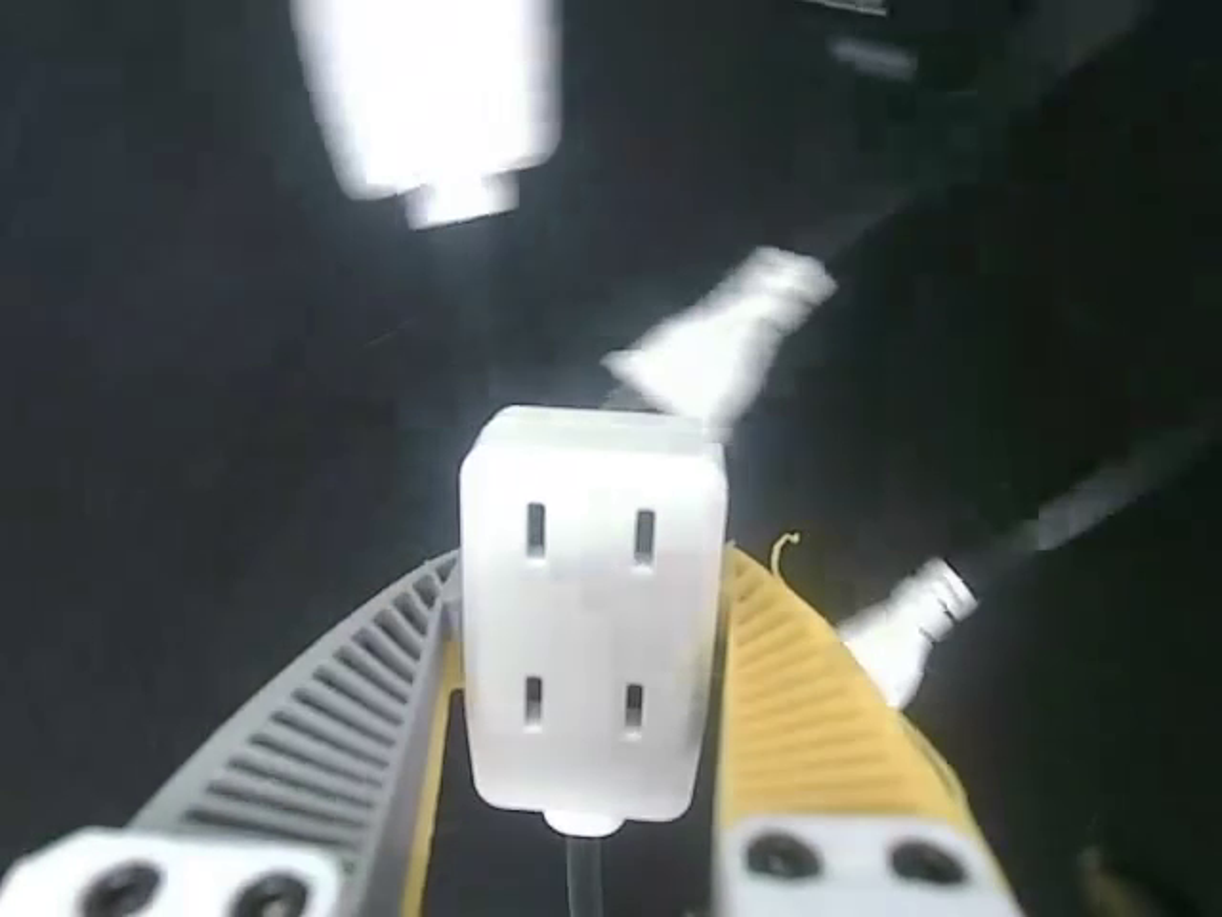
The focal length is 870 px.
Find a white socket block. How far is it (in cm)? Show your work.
Position in the image: (592, 507)
Endpoints: (465, 615), (714, 629)
Size in the image = sqrt((714 - 465)^2 + (629 - 615)^2) = 249 px
True size ≈ 3.3 cm
Depth = focal length * true size / size in the image = 870 * 3.3 / 249 = 11.5 cm
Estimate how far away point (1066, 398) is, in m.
0.175
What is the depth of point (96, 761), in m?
0.214
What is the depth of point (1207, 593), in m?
0.196
